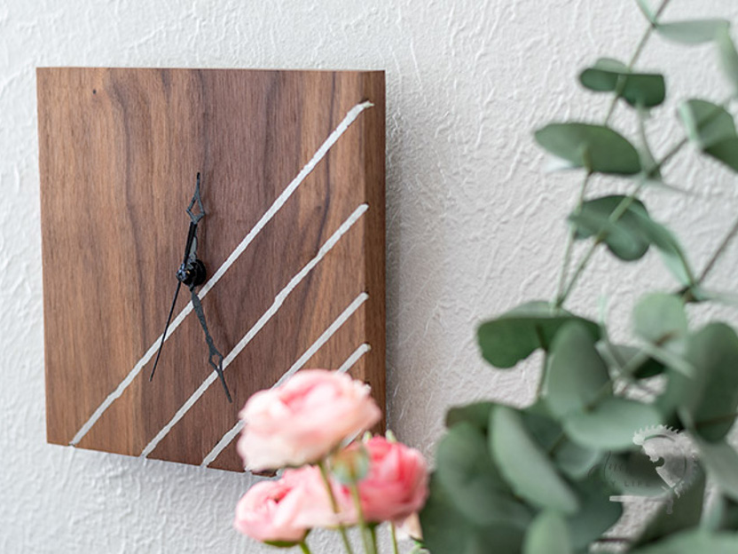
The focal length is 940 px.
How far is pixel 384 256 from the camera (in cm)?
68

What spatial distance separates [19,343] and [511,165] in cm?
50

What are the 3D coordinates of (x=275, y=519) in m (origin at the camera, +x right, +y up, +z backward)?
(-0.04, -0.11, -0.44)

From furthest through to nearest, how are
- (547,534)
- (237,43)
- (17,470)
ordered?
(17,470) > (237,43) > (547,534)

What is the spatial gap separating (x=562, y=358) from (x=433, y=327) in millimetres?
316

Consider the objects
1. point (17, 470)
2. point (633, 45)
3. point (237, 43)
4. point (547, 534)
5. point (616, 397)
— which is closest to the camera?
point (547, 534)

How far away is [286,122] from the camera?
67 centimetres

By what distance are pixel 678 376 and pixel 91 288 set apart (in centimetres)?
53

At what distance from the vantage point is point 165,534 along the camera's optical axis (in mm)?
824

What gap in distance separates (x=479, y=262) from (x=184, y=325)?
0.78 ft

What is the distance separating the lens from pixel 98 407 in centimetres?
79

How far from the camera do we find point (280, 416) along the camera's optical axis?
1.25ft

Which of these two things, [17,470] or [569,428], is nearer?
[569,428]

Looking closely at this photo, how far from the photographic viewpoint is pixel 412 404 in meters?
0.70

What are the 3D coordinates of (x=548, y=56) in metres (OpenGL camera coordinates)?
(0.12, 0.15, -0.63)

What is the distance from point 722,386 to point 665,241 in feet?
0.23

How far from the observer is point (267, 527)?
0.44 m

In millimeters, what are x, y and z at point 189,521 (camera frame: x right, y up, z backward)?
(-155, -211, -811)

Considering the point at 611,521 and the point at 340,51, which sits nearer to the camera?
the point at 611,521

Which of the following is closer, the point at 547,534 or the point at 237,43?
the point at 547,534

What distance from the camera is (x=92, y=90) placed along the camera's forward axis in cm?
74

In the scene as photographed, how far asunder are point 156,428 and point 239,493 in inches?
3.5

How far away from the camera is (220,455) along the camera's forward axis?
73cm
